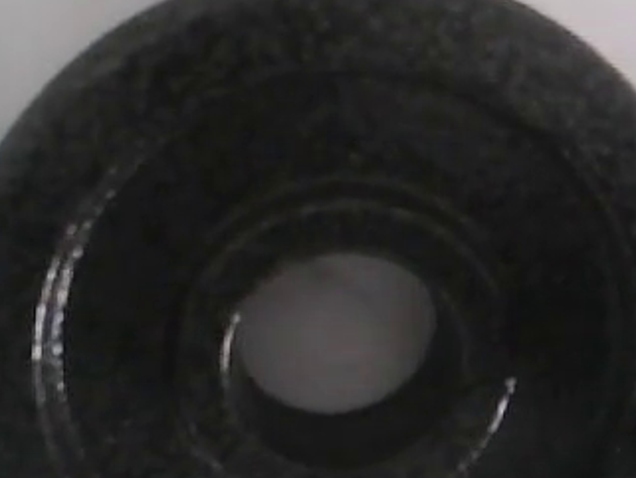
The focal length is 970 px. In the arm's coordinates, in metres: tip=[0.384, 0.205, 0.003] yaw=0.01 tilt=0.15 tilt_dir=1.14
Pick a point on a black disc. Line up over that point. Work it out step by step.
Black disc: pixel (280, 118)
Going straight down, the gripper lands at: (318, 372)
Error right in the picture: about -0.006 m
Error up in the picture: about 0.035 m
Picture right, in the arm's axes = (cos(yaw), sin(yaw)) = (cos(0.01), sin(0.01)) = (1.000, 0.010)
Picture up, in the arm's axes = (-sin(yaw), cos(yaw)) = (-0.010, 1.000)
Move = error right * picture right + error up * picture up = -0.006 * (1.000, 0.010) + 0.035 * (-0.010, 1.000) = (-0.006, 0.035) m
Goal = tip + move = (0.384, 0.205) + (-0.006, 0.035) = (0.378, 0.240) m
Length of the move = sqrt((-0.006)^2 + 0.035^2) = 0.036 m
Lined up to begin with (within 0.02 m)? 0.036 >= 0.02, so no
